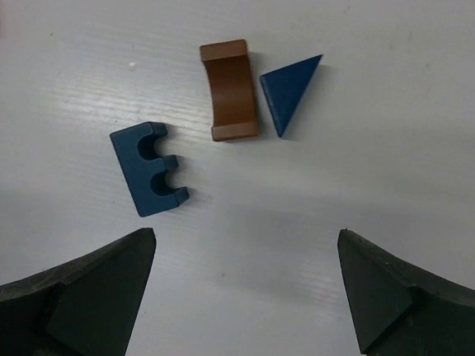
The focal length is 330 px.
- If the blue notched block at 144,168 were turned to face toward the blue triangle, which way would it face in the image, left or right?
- right
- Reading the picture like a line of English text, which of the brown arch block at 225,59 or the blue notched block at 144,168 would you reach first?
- the blue notched block
